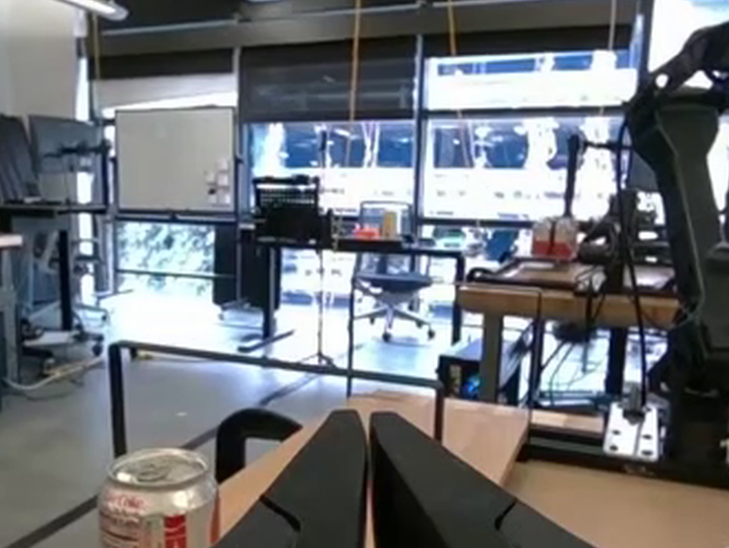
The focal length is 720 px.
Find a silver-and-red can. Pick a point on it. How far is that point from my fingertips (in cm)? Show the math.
Where the fingertips would meet: at (363, 446), depth ≈ 11.0 cm
Silver-and-red can: at (155, 515), depth ≈ 37.0 cm
Ahead = object depth - fingertip depth = 37.0 - 11.0 = 26.0 cm
Right of the fingertips ≈ -8.3 cm
Down from the fingertips ≈ 8.2 cm
Distance = sqrt(ahead^2 + right^2 + down^2) = sqrt(26.0^2 + (-8.3)^2 + 8.2^2) = 28.5 cm
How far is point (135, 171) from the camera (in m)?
5.235
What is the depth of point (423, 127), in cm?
489.8
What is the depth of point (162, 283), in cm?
546.3
